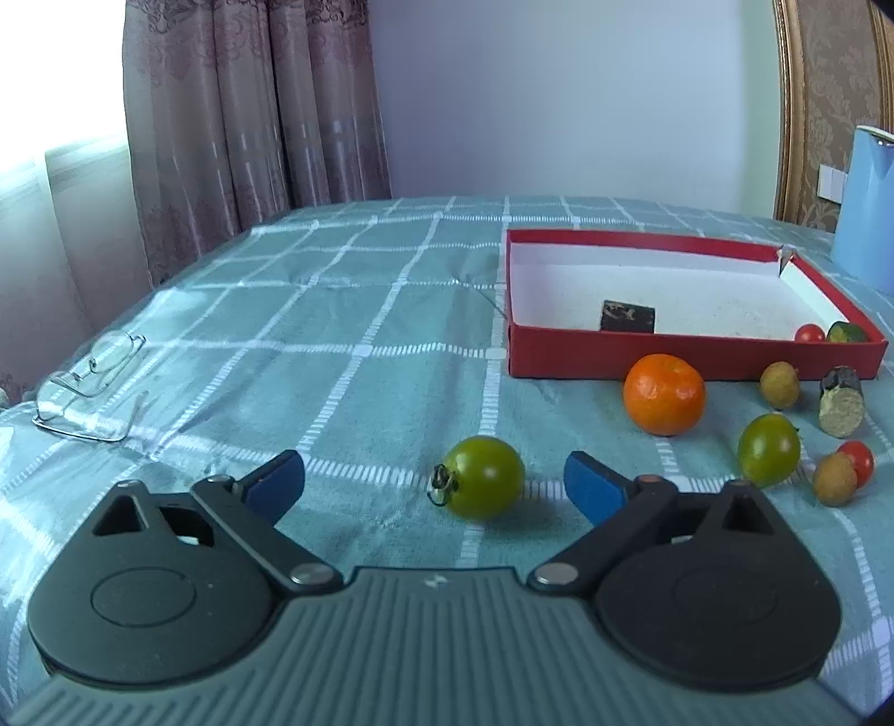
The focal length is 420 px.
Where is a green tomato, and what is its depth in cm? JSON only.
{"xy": [484, 484], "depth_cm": 14.5}
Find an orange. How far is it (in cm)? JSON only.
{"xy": [664, 394], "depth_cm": 17.4}
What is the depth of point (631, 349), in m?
0.208
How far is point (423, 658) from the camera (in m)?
0.043
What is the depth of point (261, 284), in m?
0.394
